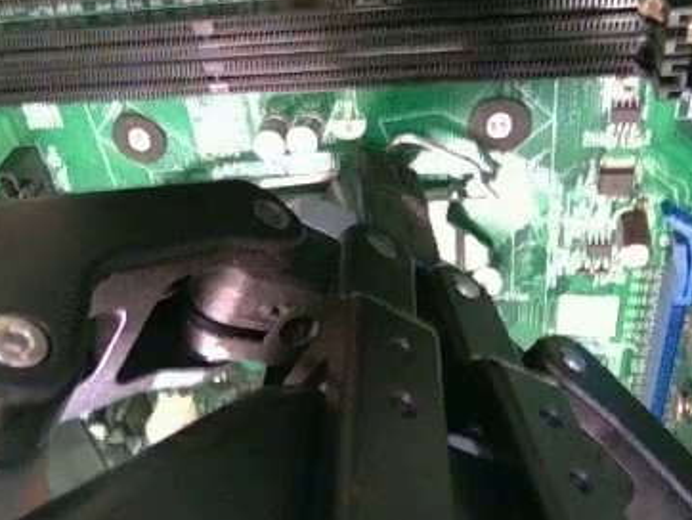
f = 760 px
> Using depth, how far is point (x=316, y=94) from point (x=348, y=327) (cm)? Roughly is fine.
7 cm
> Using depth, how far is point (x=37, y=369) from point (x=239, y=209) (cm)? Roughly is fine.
4 cm
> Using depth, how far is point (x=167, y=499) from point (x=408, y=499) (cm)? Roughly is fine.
2 cm
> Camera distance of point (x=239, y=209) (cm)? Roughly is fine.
11 cm
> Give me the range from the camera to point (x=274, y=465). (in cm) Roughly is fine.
8 cm
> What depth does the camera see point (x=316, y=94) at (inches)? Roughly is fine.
6 in
